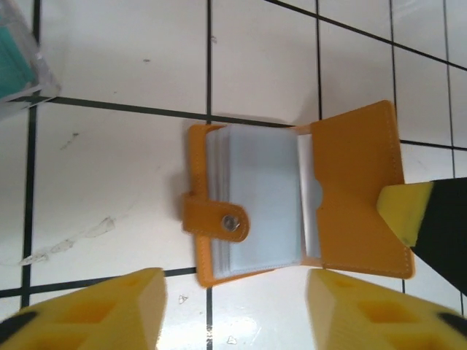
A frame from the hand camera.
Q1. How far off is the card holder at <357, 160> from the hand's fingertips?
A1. 5 inches.

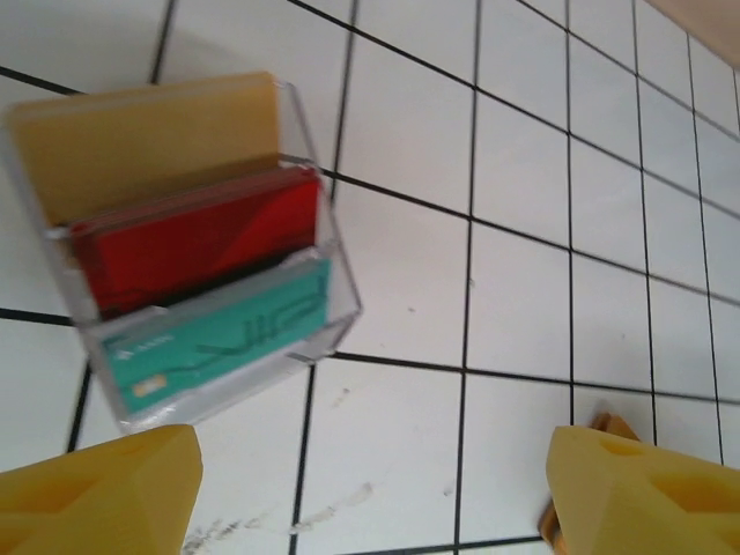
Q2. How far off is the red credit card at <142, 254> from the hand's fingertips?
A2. 4 inches.

